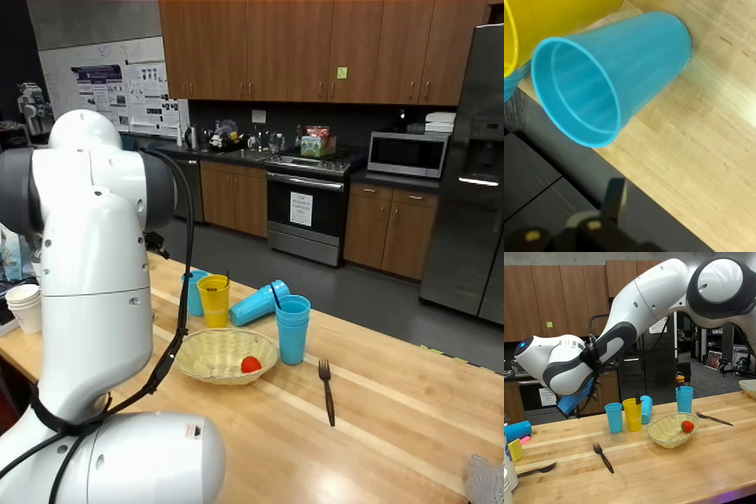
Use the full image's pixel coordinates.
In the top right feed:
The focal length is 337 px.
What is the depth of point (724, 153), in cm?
32.6
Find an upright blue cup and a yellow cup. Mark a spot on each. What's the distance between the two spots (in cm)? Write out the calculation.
Upright blue cup: pixel (643, 59), depth ≈ 21.8 cm
Yellow cup: pixel (566, 14), depth ≈ 23.6 cm
Difference across the image ≈ 6.6 cm
Depth difference = 23.6 - 21.8 = 1.8 cm
Distance = √(difference across the image² + depth difference²) = √(6.6² + 1.8²) = 6.8 cm
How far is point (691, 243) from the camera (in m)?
1.939
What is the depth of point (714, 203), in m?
0.372
